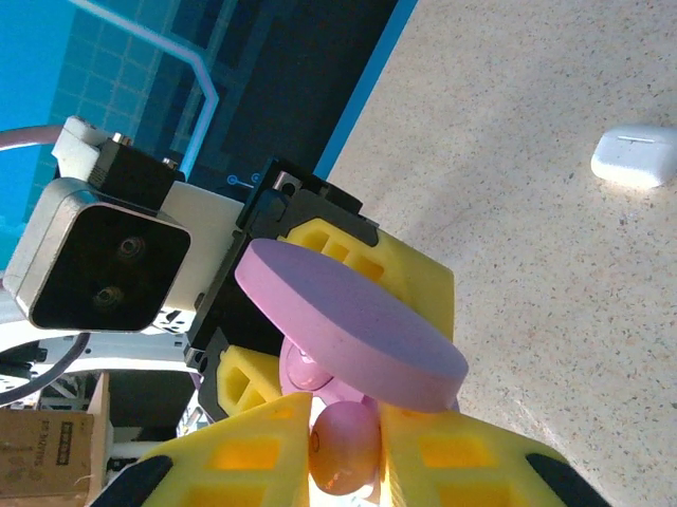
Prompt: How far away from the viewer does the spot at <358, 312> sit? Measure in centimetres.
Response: It's 8.1 cm away.

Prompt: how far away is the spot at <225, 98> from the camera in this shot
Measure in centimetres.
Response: I'd estimate 66.8 cm.

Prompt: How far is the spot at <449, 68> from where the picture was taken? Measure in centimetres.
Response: It's about 53.3 cm away.

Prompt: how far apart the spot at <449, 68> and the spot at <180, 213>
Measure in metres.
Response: Estimated: 0.485 m.

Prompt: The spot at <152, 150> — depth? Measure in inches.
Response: 26.1 in.

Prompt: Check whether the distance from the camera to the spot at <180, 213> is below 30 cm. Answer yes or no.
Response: Yes

